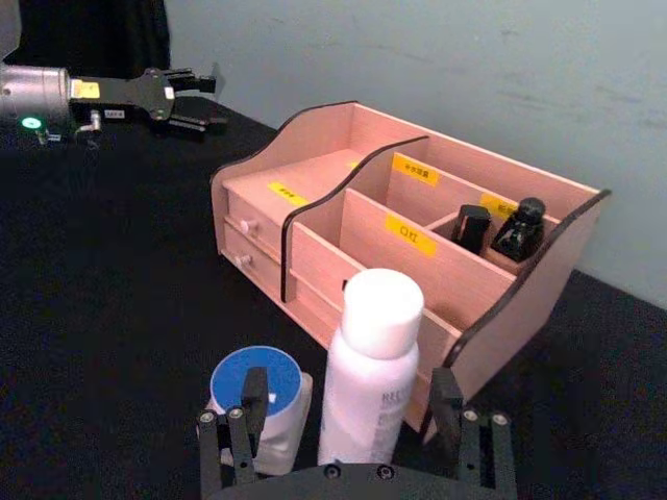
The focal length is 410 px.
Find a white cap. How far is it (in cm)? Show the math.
Location: (383, 313)
Opposite edges: (378, 359), (386, 268)
Apparent size = √((386 - 378)² + (359 - 268)²) = 91 px
Physical size ≈ 4.1 cm
Distance = focal length × physical size / apparent size = 410 × 4.1 / 91 = 18.5 cm
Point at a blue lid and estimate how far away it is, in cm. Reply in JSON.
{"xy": [236, 376], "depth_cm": 24.6}
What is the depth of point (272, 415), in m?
0.225
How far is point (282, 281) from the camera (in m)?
0.362
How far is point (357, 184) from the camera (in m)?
0.361
